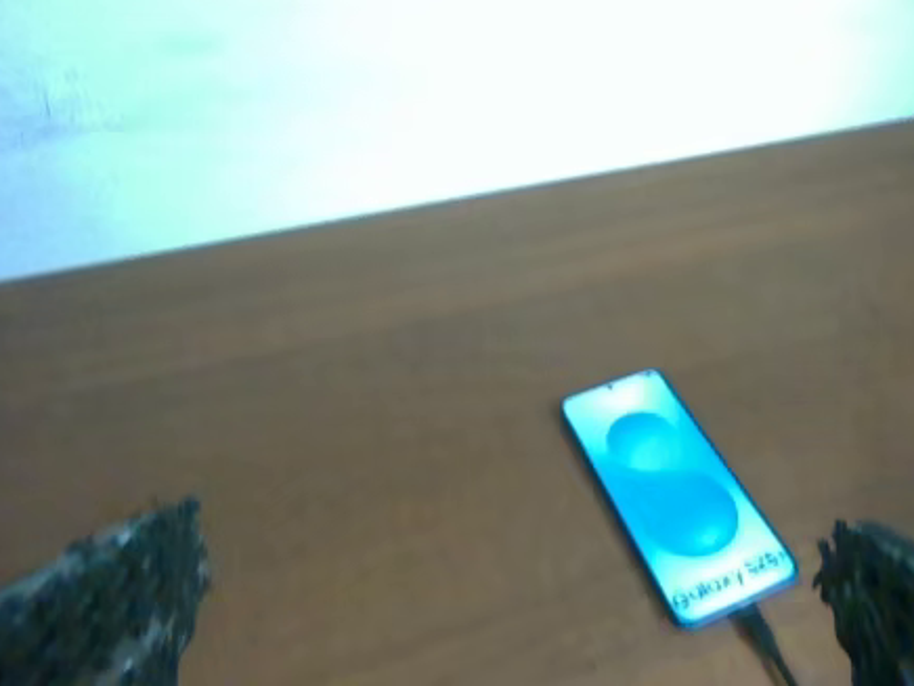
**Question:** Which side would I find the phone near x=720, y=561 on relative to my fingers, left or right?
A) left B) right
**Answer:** B

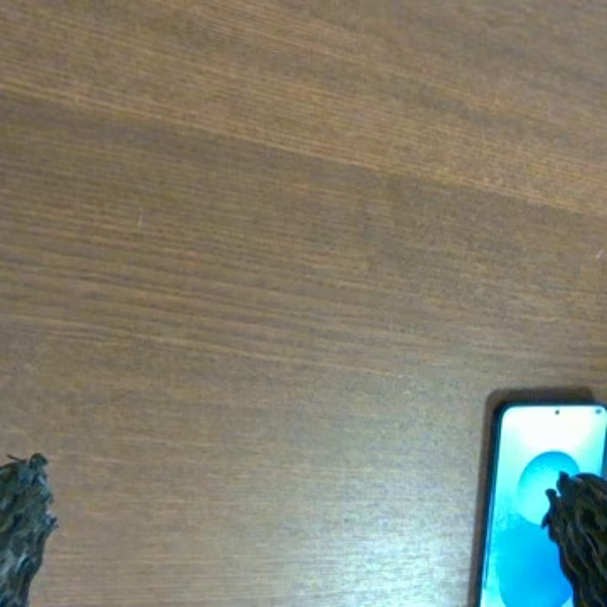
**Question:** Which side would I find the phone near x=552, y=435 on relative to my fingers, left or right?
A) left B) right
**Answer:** B

